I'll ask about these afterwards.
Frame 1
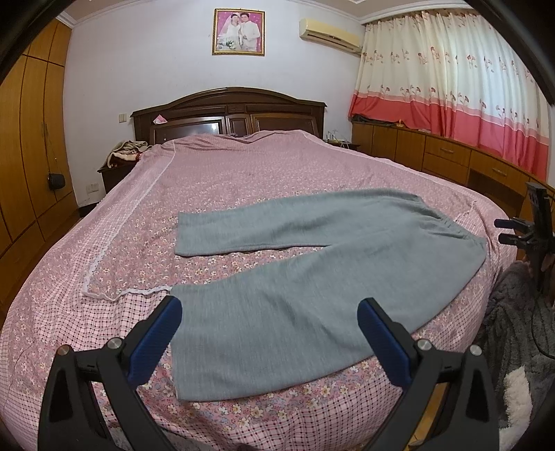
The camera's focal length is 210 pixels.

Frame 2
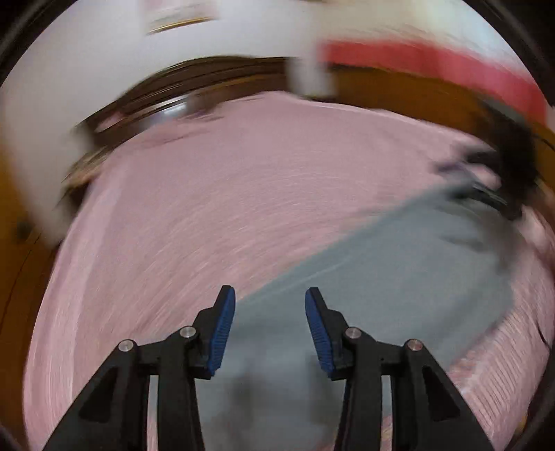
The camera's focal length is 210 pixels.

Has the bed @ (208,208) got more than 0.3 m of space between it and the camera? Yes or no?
Yes
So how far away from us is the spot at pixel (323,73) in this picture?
2.091 m
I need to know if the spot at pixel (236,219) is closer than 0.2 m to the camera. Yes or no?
No
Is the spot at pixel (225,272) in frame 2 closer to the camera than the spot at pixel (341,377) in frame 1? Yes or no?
No
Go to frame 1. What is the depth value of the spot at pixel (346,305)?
0.231 m
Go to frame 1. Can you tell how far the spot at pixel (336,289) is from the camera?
0.253 m
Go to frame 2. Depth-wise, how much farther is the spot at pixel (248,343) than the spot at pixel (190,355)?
0.100 m
